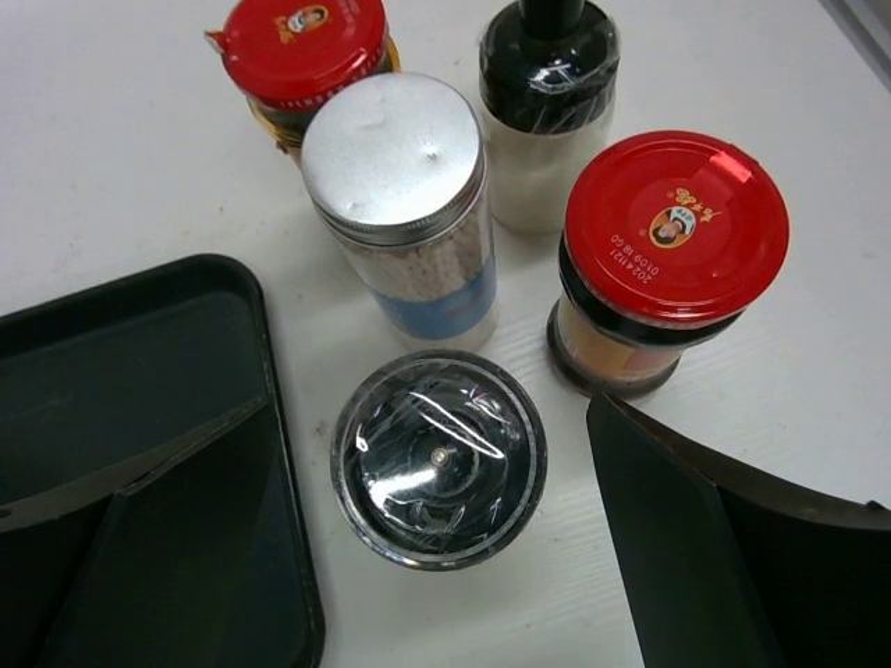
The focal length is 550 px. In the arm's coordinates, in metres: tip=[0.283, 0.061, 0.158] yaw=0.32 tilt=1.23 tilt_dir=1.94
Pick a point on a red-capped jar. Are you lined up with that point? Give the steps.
Red-capped jar: pixel (675, 235)
Where the gripper would land if lowered vertically: (438, 420)
Error right in the picture ≈ 0.073 m
Error up in the picture ≈ 0.052 m
Picture right, in the arm's axes = (cos(yaw), sin(yaw)) = (cos(0.32), sin(0.32)) = (0.949, 0.315)
Picture up, in the arm's axes = (-sin(yaw), cos(yaw)) = (-0.315, 0.949)
Move = error right × picture right + error up × picture up = 0.073 × (0.949, 0.315) + 0.052 × (-0.315, 0.949) = (0.053, 0.072) m
New position = tip + move = (0.283, 0.061) + (0.053, 0.072) = (0.336, 0.133) m
Distance to move = √(0.053² + 0.072²) = 0.089 m
Lined up (within 0.02 m)? 0.089 ≥ 0.02, so no
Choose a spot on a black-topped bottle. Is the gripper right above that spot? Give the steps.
Black-topped bottle: pixel (549, 52)
Where the gripper would land if lowered vertically: (438, 420)
Error right in the picture ≈ 0.042 m
Error up in the picture ≈ 0.144 m
Picture right, in the arm's axes = (cos(yaw), sin(yaw)) = (cos(0.32), sin(0.32)) = (0.949, 0.315)
Picture up, in the arm's axes = (-sin(yaw), cos(yaw)) = (-0.315, 0.949)
Move = error right × picture right + error up × picture up = 0.042 × (0.949, 0.315) + 0.144 × (-0.315, 0.949) = (-0.006, 0.150) m
New position = tip + move = (0.283, 0.061) + (-0.006, 0.150) = (0.277, 0.211) m
Distance to move = √((-0.006)² + 0.150²) = 0.150 m
Lined up (within 0.02 m)? 0.150 ≥ 0.02, so no
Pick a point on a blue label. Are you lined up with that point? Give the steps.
Blue label: pixel (440, 319)
Where the gripper would land if lowered vertically: (438, 420)
Error right in the picture ≈ -0.008 m
Error up in the picture ≈ 0.055 m
Picture right, in the arm's axes = (cos(yaw), sin(yaw)) = (cos(0.32), sin(0.32)) = (0.949, 0.315)
Picture up, in the arm's axes = (-sin(yaw), cos(yaw)) = (-0.315, 0.949)
Move = error right × picture right + error up × picture up = -0.008 × (0.949, 0.315) + 0.055 × (-0.315, 0.949) = (-0.025, 0.050) m
New position = tip + move = (0.283, 0.061) + (-0.025, 0.050) = (0.258, 0.111) m
Distance to move = √((-0.025)² + 0.050²) = 0.056 m
Lined up (within 0.02 m)? 0.056 ≥ 0.02, so no
